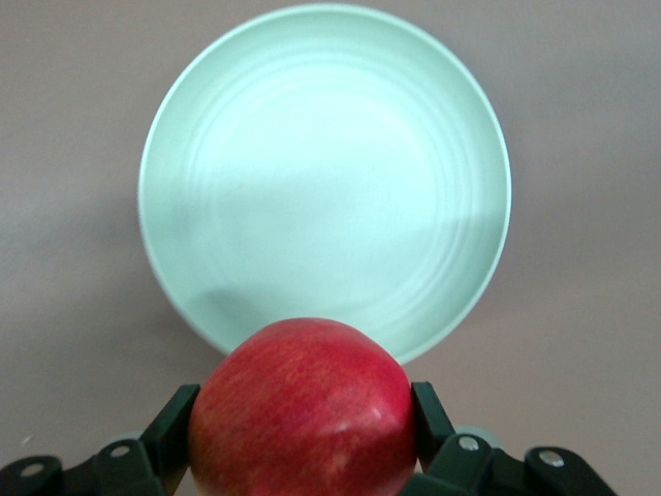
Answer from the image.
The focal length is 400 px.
Operator: Quick one: point 350,363 or point 407,266, which is farther out from the camera?
Robot: point 407,266
Operator: Compute the depth of point 593,92 in camera coordinates. Measure in cm. Digits only.
Robot: 25.9
Operator: Can you tell how far point 155,233 is from the camera (cm)? Digits only.
Robot: 24.4
Operator: What is the distance between the camera and point 462,281 (cm)? Digits only.
Robot: 26.2
Operator: Tell me if point 422,302 is nearer to the camera than 20 cm.
Robot: no
